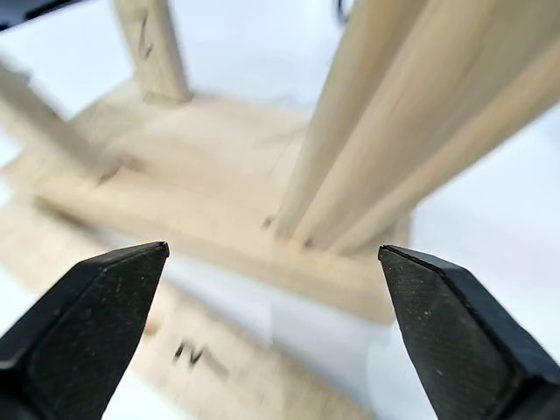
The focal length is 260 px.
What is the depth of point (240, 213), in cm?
14.6
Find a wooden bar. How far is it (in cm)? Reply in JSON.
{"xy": [146, 22], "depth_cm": 16.8}
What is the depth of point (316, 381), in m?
0.113
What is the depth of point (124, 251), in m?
0.082
